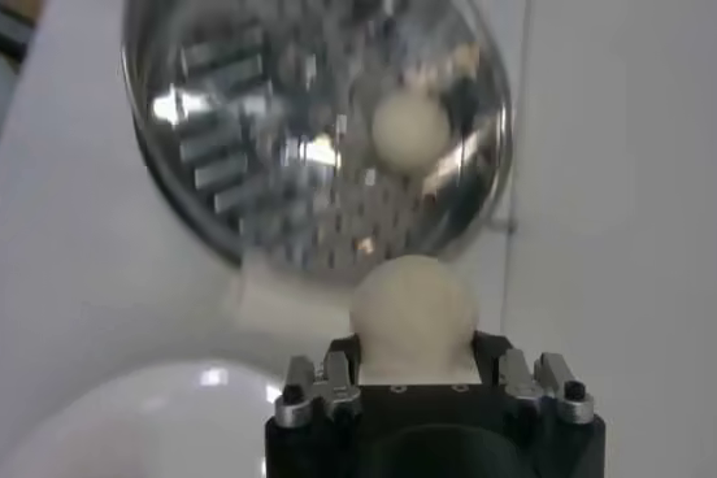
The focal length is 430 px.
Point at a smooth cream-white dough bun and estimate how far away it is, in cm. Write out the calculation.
Position in the image: (412, 129)
Endpoints: (411, 90), (411, 173)
Size in the image = 173 - 90 = 83 px
True size ≈ 7.4 cm
Distance = focal length × true size / size in the image = 430 × 7.4 / 83 = 38.3 cm
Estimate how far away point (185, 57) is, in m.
0.33
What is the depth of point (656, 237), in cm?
44.5
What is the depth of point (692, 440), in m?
0.37
